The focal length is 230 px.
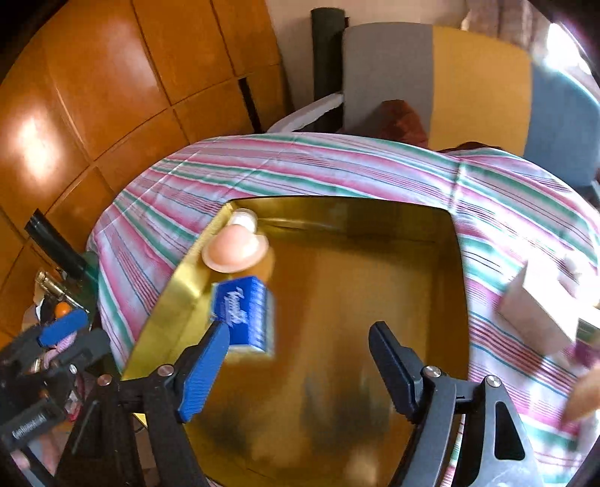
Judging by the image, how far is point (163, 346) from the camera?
0.678ft

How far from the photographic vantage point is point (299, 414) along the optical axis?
0.541 feet

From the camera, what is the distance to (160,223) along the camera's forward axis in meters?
0.397

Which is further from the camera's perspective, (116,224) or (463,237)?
(116,224)

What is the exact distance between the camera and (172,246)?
341 millimetres

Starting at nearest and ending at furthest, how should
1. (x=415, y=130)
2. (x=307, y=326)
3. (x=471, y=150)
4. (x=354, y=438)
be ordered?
(x=354, y=438), (x=307, y=326), (x=471, y=150), (x=415, y=130)

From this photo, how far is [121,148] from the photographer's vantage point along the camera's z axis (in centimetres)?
58.5

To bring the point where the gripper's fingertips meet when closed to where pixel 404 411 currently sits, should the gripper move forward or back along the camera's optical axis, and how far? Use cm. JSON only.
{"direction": "back", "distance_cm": 6.5}

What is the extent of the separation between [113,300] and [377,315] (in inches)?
15.56

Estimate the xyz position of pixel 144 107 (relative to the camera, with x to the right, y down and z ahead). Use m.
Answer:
(-0.587, -0.590, 0.581)

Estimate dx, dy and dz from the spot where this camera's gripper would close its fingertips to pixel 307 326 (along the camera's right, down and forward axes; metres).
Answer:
(0.008, 0.025, 0.086)

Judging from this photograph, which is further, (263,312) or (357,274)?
(357,274)

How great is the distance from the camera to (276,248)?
0.927ft

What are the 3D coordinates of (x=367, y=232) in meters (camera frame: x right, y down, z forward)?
(0.080, -0.034, 0.258)

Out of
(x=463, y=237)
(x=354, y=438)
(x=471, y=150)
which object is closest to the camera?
(x=354, y=438)

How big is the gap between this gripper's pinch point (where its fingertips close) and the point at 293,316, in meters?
0.097

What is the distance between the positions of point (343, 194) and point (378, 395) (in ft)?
0.867

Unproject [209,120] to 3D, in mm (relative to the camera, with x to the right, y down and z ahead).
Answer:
(-407, -644, 849)

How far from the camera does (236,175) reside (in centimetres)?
43.0

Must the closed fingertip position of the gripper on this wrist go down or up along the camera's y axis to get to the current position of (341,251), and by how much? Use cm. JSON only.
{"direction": "up", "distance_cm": 4.9}

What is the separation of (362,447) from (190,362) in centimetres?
15.6

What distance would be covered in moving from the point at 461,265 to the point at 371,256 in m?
0.106

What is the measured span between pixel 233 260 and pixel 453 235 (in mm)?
226

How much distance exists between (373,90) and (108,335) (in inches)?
42.12

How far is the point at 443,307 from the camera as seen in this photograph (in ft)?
0.598

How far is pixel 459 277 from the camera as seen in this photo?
0.521 feet
